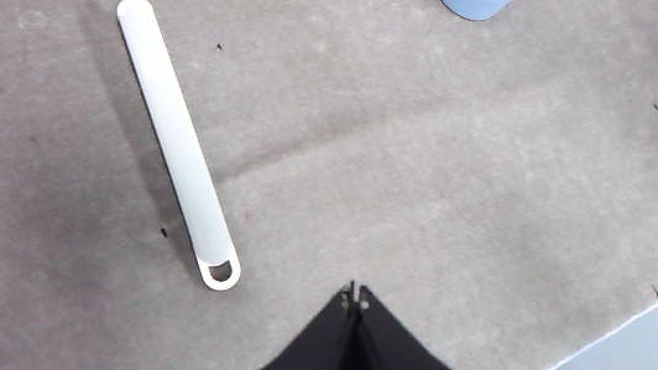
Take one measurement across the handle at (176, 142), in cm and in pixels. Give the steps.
Physical size: about 1.8 cm
Opposite edges: (161, 147), (195, 136)
Size in the image = sqrt((195 - 161)^2 + (147 - 136)^2) = 36 px
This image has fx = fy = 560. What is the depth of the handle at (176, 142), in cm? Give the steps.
Distance = focal length * physical size / size in the image = 560 * 1.8 / 36 = 28.0 cm
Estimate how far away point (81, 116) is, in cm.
29.5
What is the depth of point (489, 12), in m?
0.408
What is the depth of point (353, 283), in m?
0.305
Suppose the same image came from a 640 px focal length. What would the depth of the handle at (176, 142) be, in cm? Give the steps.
Distance = focal length * physical size / size in the image = 640 * 1.8 / 36 = 32.0 cm
